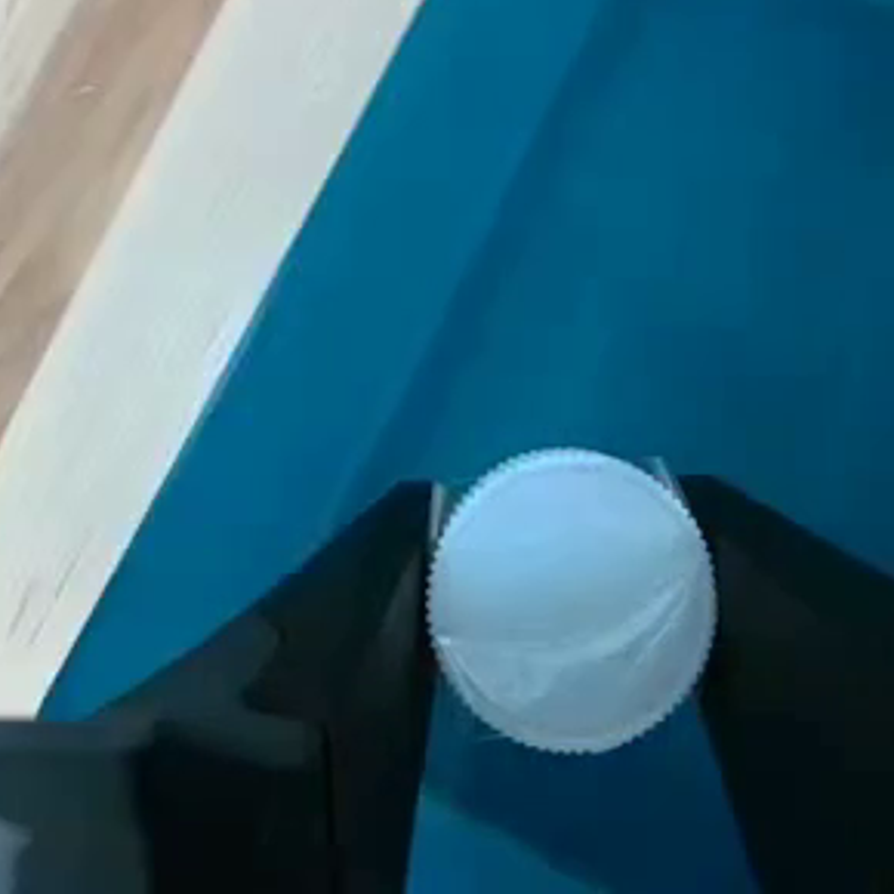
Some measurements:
Determine whether the white-capped bottle at 571,602 is wider than 6 centimeters.
=> no
Looking at this photo, what's the depth of the white-capped bottle at 571,602 (centimetres)? Roughly is fine.
=> 9
Quick one: depth of the blue bin at 855,186 (centimetres)? Roughly is fine.
=> 18
